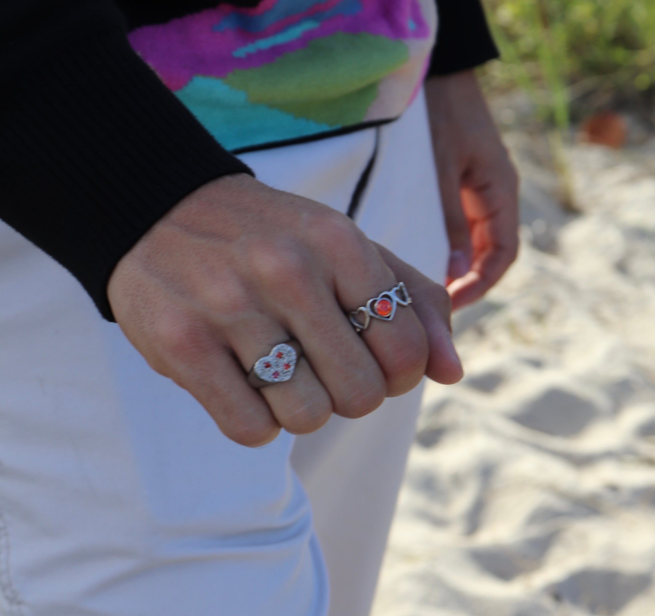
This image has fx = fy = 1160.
Compute the depth of the silver jewelry @ <380, 307> in camera coordinates.
=> About 0.348 m.
How long is the silver jewelry @ <380, 307> at its longest point?
=> About 0.019 m.
